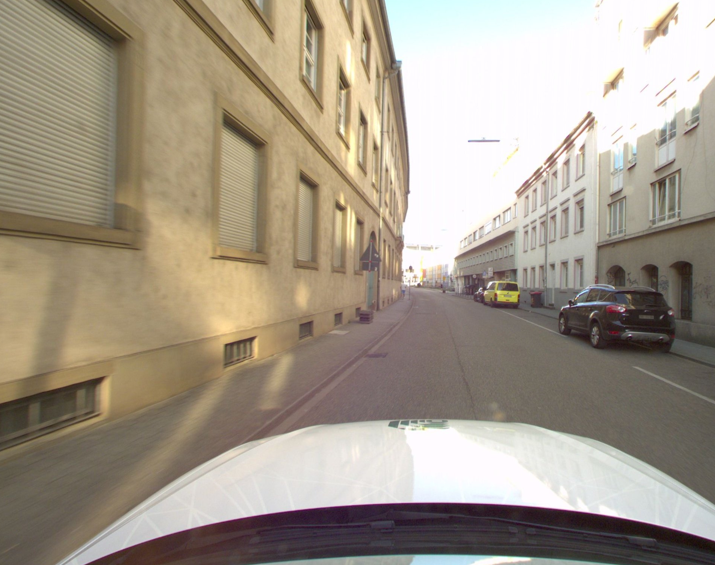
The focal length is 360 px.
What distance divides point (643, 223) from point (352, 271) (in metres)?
10.8

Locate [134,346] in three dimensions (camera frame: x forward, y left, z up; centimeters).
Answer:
(450, 242, -71)

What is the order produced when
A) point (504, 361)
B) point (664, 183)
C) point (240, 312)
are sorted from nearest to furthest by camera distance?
point (240, 312)
point (504, 361)
point (664, 183)

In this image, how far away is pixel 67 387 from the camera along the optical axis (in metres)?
3.90

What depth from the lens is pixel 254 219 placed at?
7.13 m

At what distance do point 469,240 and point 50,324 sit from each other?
55.5m

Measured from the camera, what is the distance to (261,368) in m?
6.41

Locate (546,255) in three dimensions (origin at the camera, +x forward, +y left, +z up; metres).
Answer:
(23.06, -12.86, 1.81)

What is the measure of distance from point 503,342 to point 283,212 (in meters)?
6.29

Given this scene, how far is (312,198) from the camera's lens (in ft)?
32.8

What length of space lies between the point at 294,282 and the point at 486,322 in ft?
29.5

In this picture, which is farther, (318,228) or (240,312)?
(318,228)

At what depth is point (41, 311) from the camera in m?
3.60

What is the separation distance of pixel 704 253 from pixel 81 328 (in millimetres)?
13156

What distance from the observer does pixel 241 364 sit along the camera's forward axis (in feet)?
21.3

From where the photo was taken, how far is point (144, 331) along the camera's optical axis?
4.65 meters

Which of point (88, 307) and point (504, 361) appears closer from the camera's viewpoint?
point (88, 307)

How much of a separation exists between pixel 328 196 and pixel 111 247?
716 cm

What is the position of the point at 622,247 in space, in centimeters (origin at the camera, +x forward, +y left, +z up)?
(1338, -1080, 141)

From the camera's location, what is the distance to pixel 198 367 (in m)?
5.46

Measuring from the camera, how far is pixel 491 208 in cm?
4105

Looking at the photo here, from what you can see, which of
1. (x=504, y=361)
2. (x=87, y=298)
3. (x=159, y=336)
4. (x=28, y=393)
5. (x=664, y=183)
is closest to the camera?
(x=28, y=393)

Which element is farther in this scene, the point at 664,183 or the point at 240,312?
the point at 664,183
